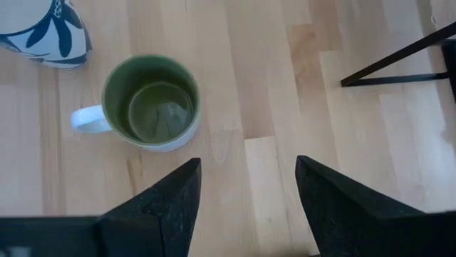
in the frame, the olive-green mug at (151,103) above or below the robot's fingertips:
Above.
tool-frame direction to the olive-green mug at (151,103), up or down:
Down.
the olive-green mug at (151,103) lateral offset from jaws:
Left: 11 cm.
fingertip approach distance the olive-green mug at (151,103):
21 cm.
